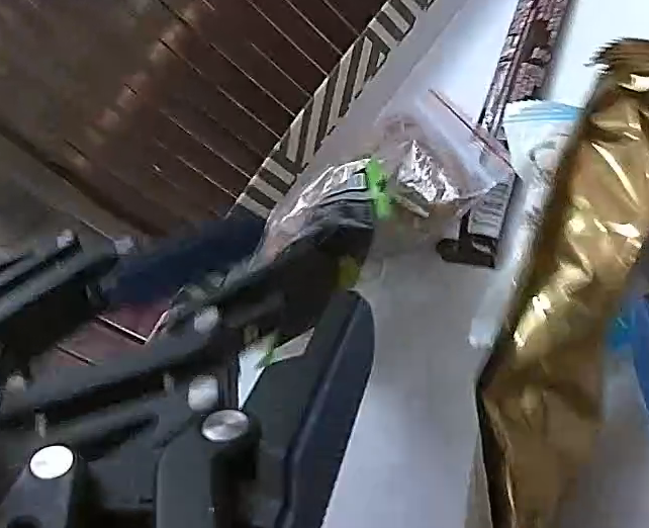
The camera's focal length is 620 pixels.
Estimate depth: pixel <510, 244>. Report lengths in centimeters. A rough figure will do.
21 cm
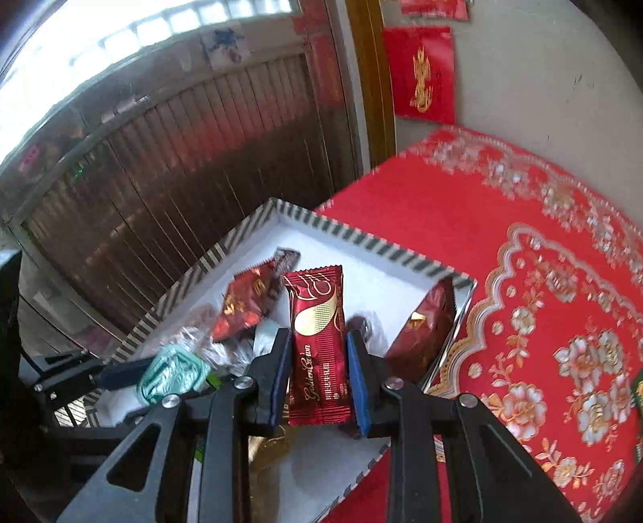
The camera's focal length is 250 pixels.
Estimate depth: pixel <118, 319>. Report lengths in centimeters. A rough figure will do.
36 cm
